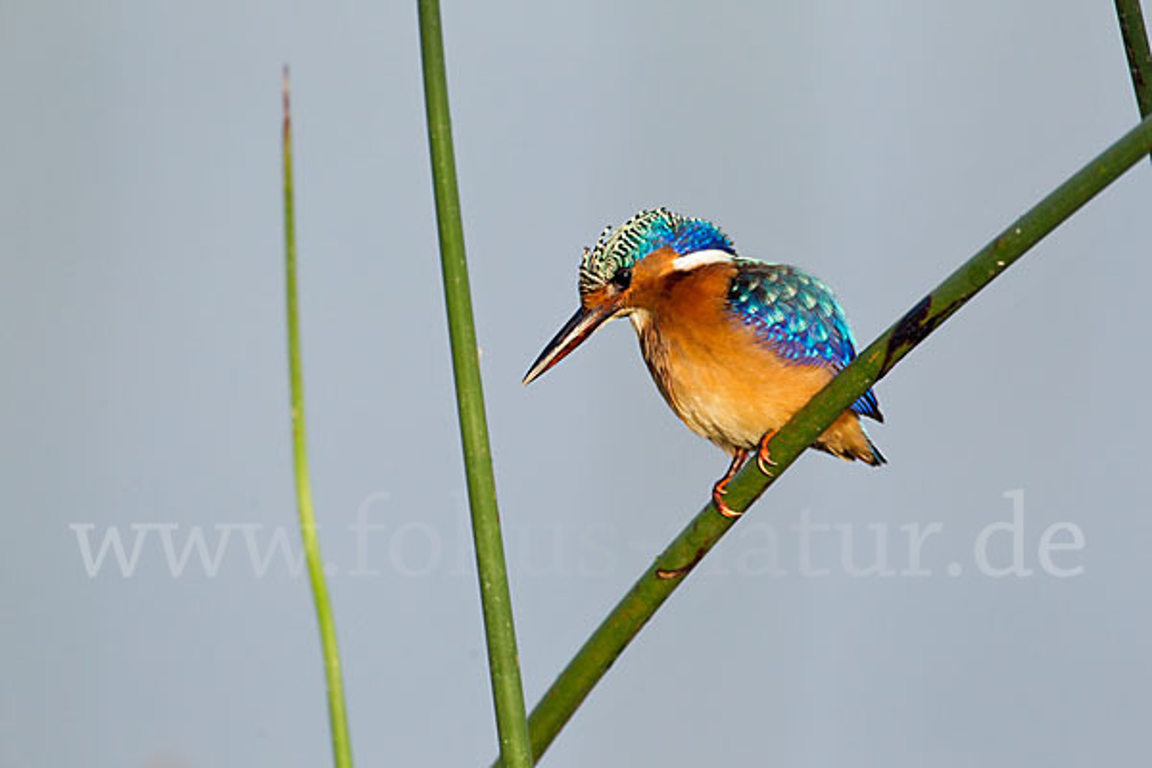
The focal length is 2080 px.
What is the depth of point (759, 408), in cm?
52.2
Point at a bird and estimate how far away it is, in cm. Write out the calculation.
Pixel: (720, 335)
Endpoints: (586, 250), (886, 461)
Size in the image = √((886 − 586)² + (461 − 250)²) = 367 px
Real size ≈ 9.4 cm
Depth = focal length × real size ÷ size in the image = 2080 × 9.4 ÷ 367 = 53.3 cm
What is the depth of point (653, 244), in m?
0.54
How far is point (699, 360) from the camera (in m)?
0.53
